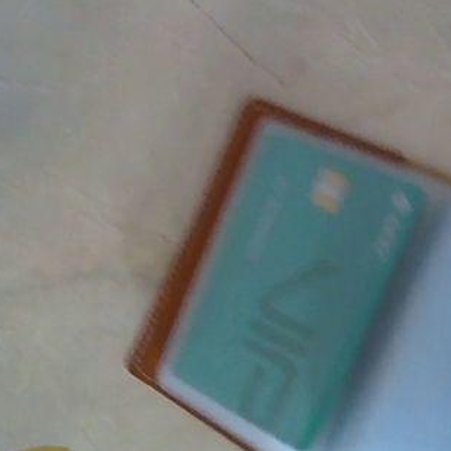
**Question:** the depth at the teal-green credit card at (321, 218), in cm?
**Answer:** Around 17.1cm.

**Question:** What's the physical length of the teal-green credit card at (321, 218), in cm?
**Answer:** About 8.8cm.

